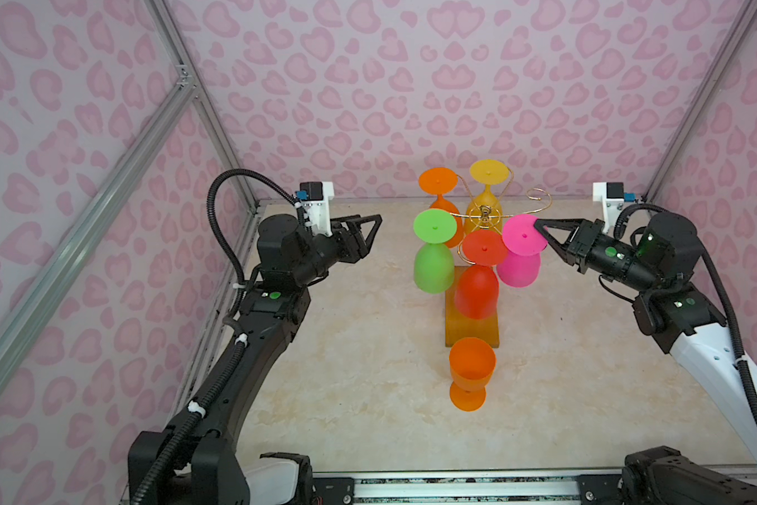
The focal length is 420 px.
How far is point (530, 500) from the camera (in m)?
0.759
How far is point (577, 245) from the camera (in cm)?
61.2
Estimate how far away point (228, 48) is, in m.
0.917
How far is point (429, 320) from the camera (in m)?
0.984
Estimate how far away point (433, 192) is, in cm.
81.8
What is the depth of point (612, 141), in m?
1.119
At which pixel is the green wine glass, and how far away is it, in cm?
(432, 259), 77.1 cm
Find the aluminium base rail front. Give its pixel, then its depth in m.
(550, 500), 0.764 m
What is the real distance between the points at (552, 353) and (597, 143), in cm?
57.6
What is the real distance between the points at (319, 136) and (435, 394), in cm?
70.4
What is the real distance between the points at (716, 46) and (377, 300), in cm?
95.9
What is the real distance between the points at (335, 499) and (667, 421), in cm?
65.8
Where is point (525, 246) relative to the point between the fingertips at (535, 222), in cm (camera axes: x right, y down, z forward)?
-2.2, 3.8, -1.7
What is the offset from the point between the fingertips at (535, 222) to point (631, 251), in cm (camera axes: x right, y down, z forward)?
12.0, 4.4, -8.0
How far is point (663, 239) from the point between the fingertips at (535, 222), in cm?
20.3
